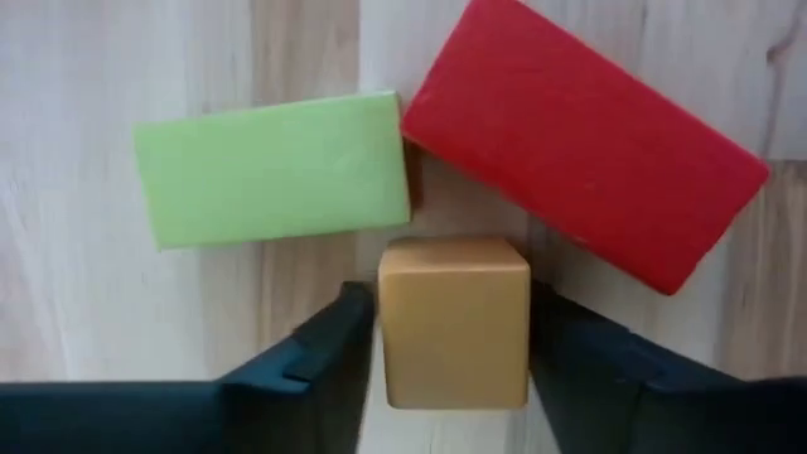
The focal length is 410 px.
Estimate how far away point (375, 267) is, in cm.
10.5
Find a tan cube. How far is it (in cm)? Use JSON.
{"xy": [454, 322], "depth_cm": 8.2}
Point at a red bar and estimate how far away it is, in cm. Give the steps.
Pixel: (580, 158)
Edge pixels: (439, 54), (724, 232)
Apparent span = sqrt((724 - 439)^2 + (232 - 54)^2) = 336 px
Physical span: about 5.9 cm
Depth = focal length * physical span / apparent span = 410 * 5.9 / 336 = 7.2 cm
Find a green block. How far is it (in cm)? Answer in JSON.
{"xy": [271, 168], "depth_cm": 8.5}
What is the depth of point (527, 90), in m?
0.069
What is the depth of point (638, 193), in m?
0.071
